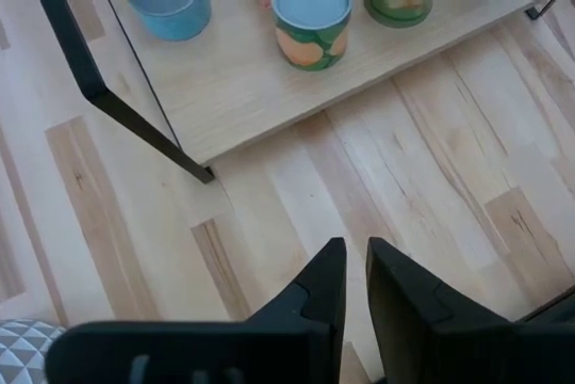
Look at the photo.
If this image were rotated 180 degrees, which side of the blue can located at column 175, row 19 would the gripper be on, left or right?
(A) right
(B) left
B

Sweeping the gripper from the image's left edge toward its right edge, which object does it meet first, the blue can located at column 175, row 19 or the green can located at column 312, row 20?
(A) the green can
(B) the blue can
B

